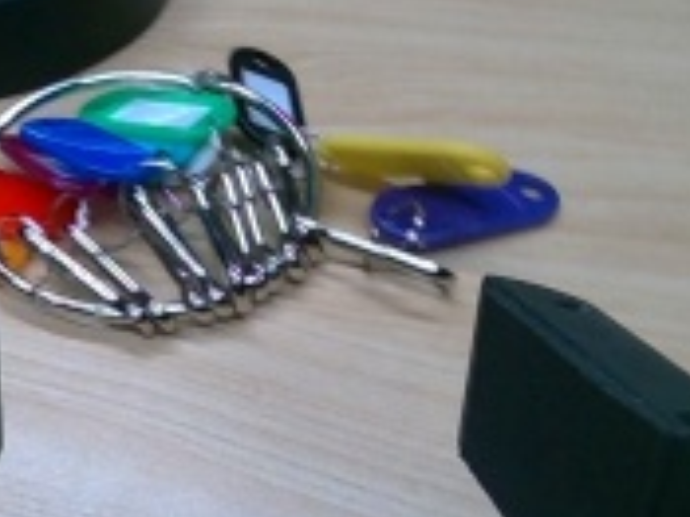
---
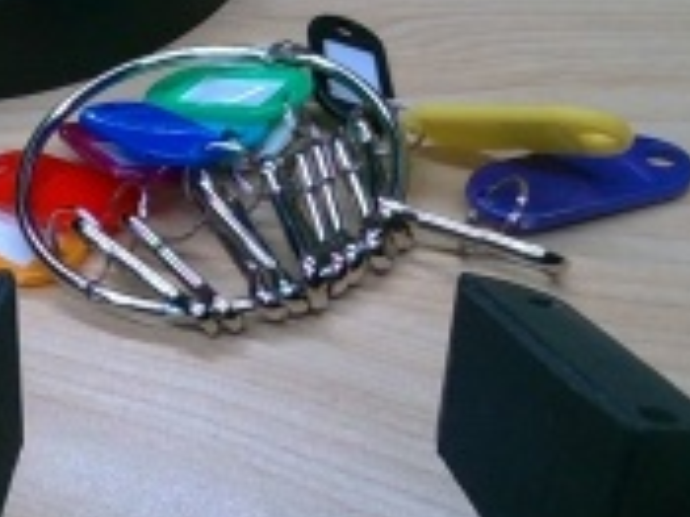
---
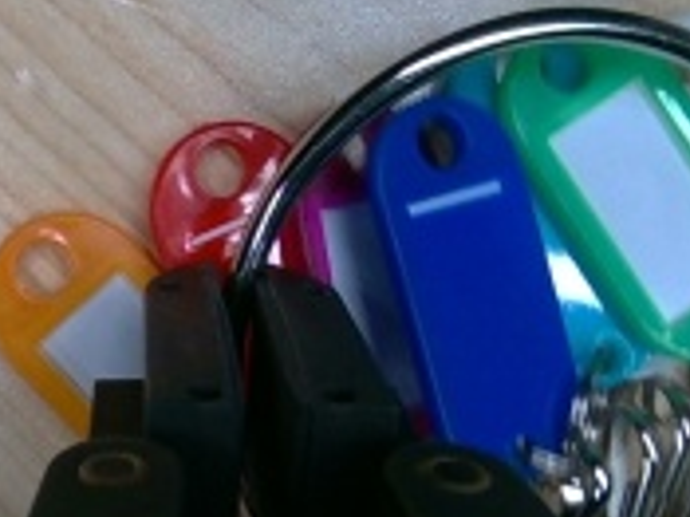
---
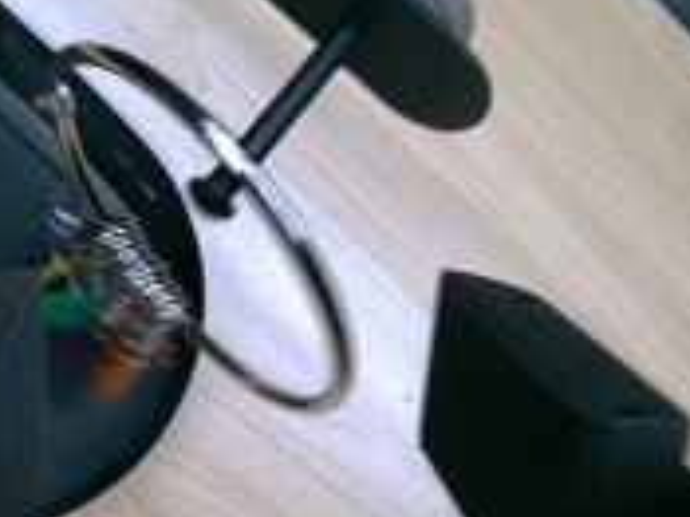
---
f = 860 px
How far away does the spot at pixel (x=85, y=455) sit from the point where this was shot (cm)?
roughly 27.5cm
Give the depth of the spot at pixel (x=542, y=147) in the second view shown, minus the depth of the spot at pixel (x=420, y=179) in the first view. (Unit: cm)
-3.1cm
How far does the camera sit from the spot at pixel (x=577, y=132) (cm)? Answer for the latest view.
roughly 39.3cm
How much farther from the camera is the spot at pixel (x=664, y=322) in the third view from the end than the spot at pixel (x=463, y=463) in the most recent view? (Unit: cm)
6.9cm
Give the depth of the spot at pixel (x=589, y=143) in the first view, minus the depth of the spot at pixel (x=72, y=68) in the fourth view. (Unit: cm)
-5.0cm
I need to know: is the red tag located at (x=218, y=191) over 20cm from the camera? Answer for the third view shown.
no
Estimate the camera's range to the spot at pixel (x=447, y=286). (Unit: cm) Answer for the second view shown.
roughly 17.7cm
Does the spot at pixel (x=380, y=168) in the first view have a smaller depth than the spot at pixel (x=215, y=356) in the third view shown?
no
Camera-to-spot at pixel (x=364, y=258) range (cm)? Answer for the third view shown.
roughly 9.9cm
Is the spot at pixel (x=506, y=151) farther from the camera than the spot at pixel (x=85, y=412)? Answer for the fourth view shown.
yes
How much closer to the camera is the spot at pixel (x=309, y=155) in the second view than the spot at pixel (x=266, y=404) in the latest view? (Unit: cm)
13.1cm
